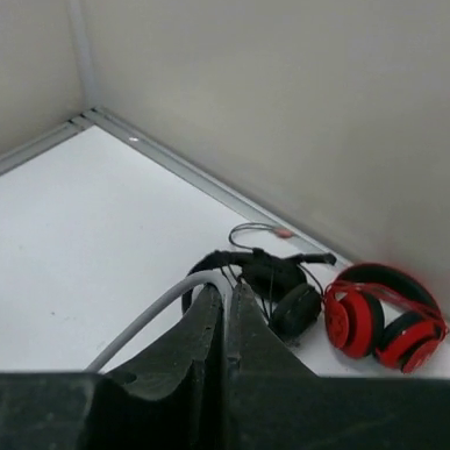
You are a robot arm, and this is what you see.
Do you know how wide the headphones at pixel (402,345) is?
16.6 centimetres
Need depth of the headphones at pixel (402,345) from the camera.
56.6 centimetres
